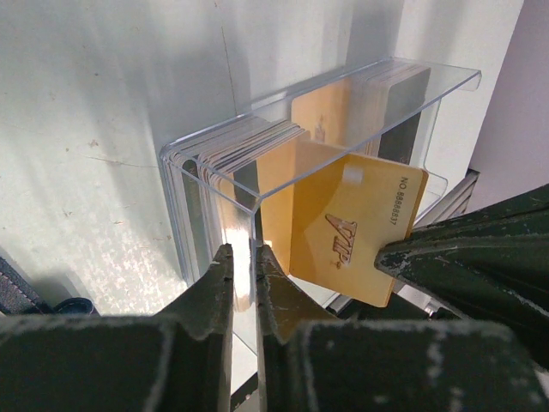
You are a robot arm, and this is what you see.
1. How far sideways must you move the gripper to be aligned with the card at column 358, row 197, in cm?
Should be 5.2cm to the right.
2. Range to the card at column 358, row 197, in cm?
The camera is 17.2cm from the card at column 358, row 197.
